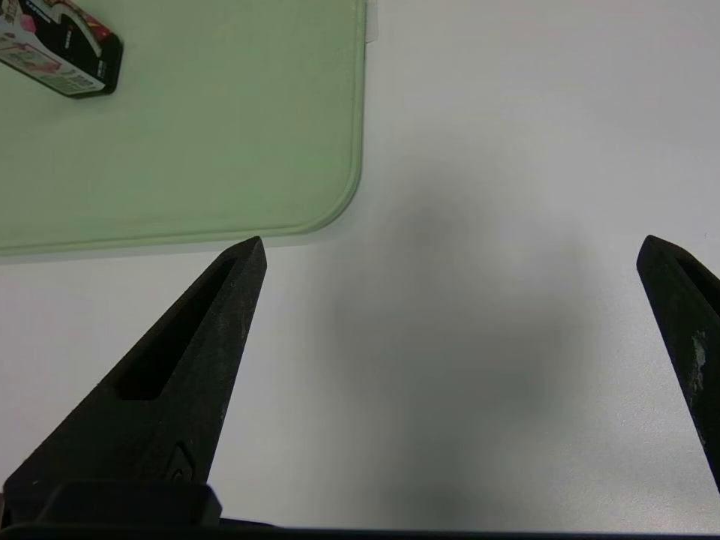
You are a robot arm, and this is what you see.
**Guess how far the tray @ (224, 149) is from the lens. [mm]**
It's roughly 287 millimetres from the lens.

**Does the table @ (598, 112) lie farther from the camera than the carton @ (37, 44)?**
no

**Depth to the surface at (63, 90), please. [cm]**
It's 32.7 centimetres away.

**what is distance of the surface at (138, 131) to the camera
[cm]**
Somewhere near 31.5 centimetres.

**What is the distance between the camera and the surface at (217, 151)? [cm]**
28.9 centimetres.

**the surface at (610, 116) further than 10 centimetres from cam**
yes

